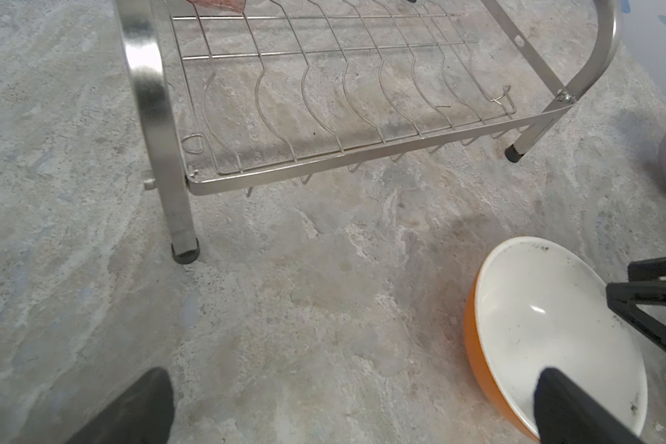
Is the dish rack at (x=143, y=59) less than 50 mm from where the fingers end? no
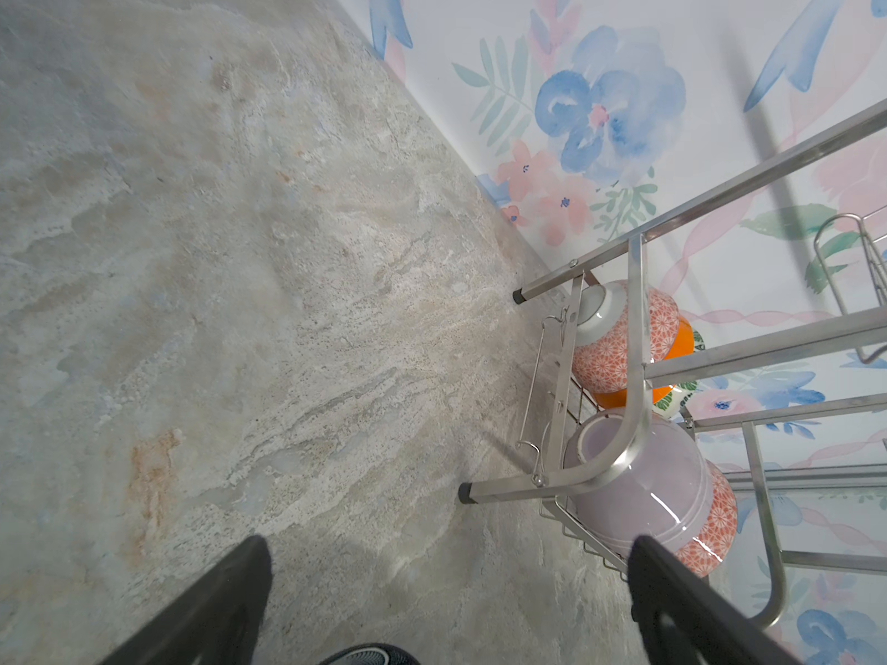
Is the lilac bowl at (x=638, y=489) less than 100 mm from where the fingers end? no
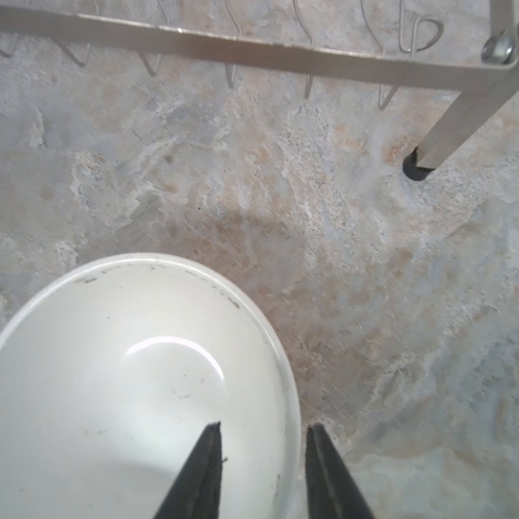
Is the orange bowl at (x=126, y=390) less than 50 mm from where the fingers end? no
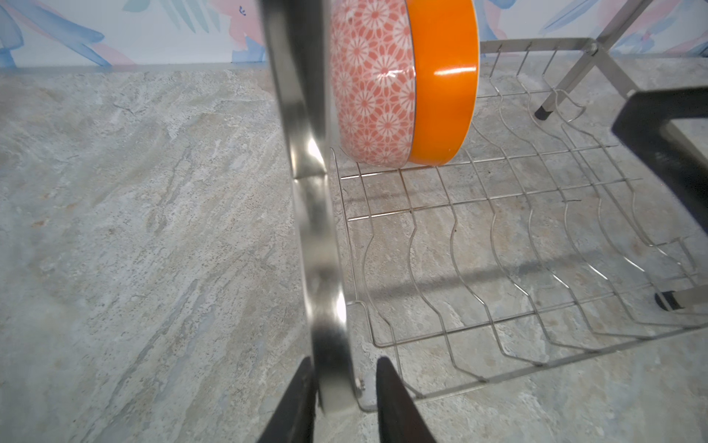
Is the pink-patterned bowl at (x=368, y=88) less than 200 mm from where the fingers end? yes
